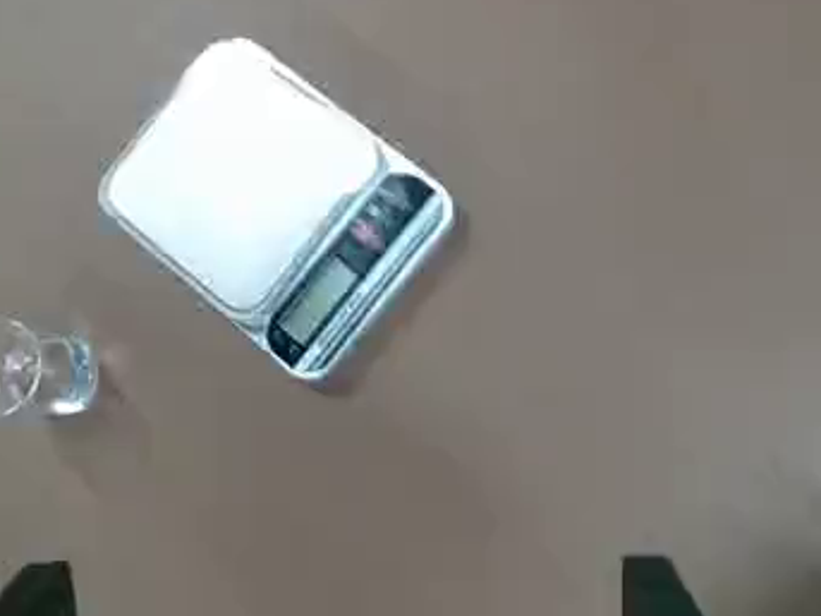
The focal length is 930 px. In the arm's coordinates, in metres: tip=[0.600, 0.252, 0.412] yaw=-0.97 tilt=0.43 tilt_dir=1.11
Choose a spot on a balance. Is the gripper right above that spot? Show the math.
Balance: pixel (295, 221)
Going straight down, the gripper lands at: (549, 503)
Gap right in the picture ≈ -0.146 m
Gap up in the picture ≈ 0.169 m
Picture right, in the arm's axes = (cos(yaw), sin(yaw)) = (cos(-0.97), sin(-0.97)) = (0.565, -0.825)
Picture up, in the arm's axes = (-sin(yaw), cos(yaw)) = (0.825, 0.565)
Move = gap right × picture right + gap up × picture up = -0.146 × (0.565, -0.825) + 0.169 × (0.825, 0.565) = (0.057, 0.216) m
Target = tip + move = (0.600, 0.252) + (0.057, 0.216) = (0.657, 0.468) m
Length of the move = √(0.057² + 0.216²) = 0.223 m
Lined up (within 0.02 m)? 0.223 ≥ 0.02, so no
